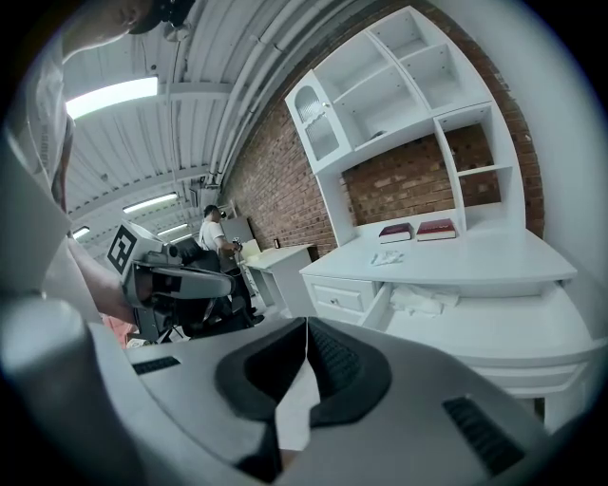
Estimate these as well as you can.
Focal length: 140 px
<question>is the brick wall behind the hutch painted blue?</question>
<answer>No, the brick is reddish-brown.</answer>
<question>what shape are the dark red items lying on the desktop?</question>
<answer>flat and rectangular</answer>
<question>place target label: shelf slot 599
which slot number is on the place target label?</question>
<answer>The label gives shelf slot 599.</answer>
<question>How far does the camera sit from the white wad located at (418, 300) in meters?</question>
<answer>0.37 metres.</answer>
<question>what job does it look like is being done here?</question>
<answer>It looks like someone is using grippers to tidy a white desk, possibly clearing crumpled white material from it and its drawer.</answer>
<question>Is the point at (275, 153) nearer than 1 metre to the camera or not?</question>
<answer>No.</answer>
